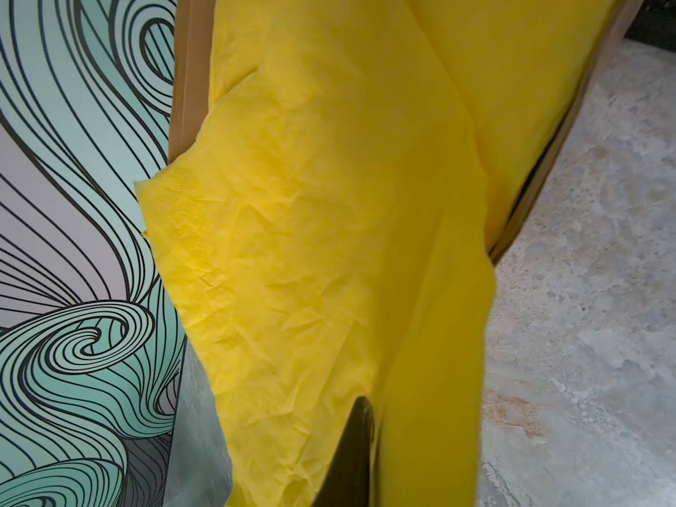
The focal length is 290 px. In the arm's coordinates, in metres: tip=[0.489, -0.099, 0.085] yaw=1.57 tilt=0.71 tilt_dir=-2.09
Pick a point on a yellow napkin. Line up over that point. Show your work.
Yellow napkin: pixel (333, 220)
Going straight down, the gripper lands at: (458, 332)
Error right in the picture ≈ -0.056 m
Error up in the picture ≈ 0.057 m
Picture right, in the arm's axes = (cos(yaw), sin(yaw)) = (cos(1.57), sin(1.57)) = (0.001, 1.000)
Picture up, in the arm's axes = (-sin(yaw), cos(yaw)) = (-1.000, 0.001)
Move = error right × picture right + error up × picture up = -0.056 × (0.001, 1.000) + 0.057 × (-1.000, 0.001) = (-0.057, -0.056) m
Target = tip + move = (0.489, -0.099) + (-0.057, -0.056) = (0.432, -0.155) m
Distance to move = √((-0.057)² + (-0.056)²) = 0.080 m
Lined up to begin with (within 0.02 m)? 0.080 ≥ 0.02, so no
